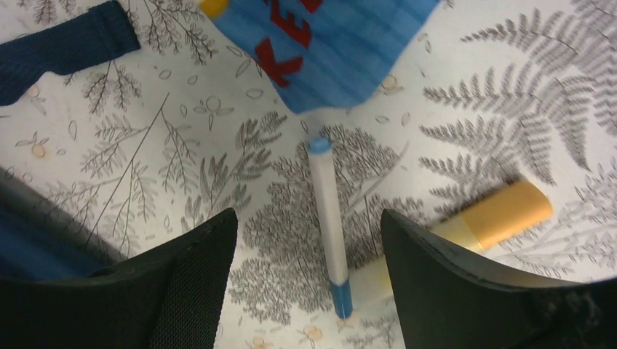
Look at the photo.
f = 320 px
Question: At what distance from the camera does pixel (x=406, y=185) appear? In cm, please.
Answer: 18.2

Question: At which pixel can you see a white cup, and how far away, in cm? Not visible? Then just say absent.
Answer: absent

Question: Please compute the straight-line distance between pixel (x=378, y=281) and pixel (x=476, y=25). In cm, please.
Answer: 14.7

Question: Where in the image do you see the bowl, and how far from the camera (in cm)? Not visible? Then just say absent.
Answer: absent

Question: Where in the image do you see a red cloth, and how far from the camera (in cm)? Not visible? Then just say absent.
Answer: absent

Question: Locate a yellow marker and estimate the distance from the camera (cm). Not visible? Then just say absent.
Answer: (x=502, y=215), 16.6 cm

